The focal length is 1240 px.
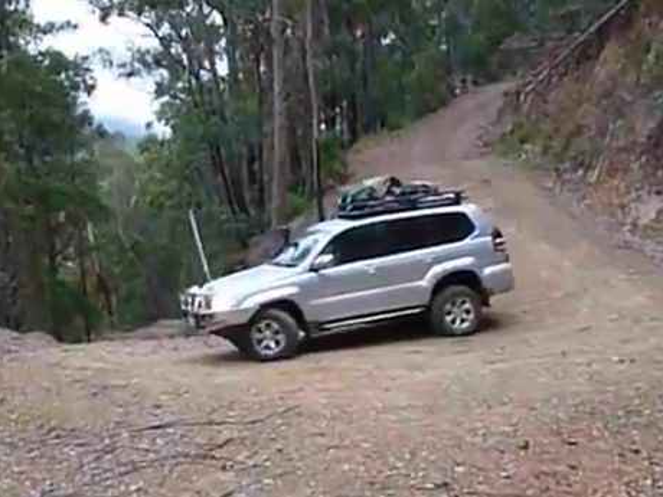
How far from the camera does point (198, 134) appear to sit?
124 feet

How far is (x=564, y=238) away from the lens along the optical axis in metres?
22.6

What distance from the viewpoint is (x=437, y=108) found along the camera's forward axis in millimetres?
49554

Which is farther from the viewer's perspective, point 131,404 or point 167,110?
point 167,110

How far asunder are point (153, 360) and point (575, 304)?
598 centimetres

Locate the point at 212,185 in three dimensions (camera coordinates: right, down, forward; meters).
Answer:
(-3.83, -2.04, 39.93)

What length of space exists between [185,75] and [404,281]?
87.7 ft

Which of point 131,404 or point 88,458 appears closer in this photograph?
point 88,458

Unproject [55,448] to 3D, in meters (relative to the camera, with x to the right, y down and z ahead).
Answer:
(-2.26, 1.64, 10.06)

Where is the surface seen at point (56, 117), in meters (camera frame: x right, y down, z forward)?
(-7.96, -3.81, 35.69)

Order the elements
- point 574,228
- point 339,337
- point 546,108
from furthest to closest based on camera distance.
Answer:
point 546,108 > point 574,228 > point 339,337

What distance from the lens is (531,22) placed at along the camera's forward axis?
49379 mm

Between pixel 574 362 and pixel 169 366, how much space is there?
4544mm

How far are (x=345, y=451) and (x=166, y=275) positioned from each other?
35.3 metres

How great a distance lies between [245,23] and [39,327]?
36.8 feet

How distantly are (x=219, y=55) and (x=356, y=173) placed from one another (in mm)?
6981

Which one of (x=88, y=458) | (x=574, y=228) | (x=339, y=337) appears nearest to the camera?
(x=88, y=458)

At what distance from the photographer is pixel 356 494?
837 cm

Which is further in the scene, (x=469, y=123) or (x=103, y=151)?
(x=103, y=151)

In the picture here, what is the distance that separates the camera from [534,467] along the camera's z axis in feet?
28.9

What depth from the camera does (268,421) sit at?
10.5 meters

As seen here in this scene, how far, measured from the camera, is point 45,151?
37.0 m

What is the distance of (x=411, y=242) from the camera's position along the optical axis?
15.8m
